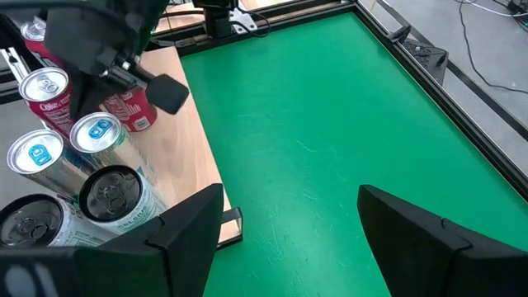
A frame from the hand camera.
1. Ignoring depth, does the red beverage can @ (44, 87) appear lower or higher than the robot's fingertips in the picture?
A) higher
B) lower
A
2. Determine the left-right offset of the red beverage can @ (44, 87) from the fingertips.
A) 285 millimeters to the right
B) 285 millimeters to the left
B
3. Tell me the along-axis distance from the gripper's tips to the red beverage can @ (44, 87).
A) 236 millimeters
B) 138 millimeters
A
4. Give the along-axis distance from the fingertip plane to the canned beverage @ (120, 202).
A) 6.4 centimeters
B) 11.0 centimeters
B
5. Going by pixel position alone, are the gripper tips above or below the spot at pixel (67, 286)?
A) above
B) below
A
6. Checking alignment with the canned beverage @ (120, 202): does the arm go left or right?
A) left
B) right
A
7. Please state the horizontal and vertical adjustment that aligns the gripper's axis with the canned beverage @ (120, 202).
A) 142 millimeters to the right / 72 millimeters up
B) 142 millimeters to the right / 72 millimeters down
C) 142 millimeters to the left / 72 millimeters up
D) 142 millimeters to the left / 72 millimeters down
D
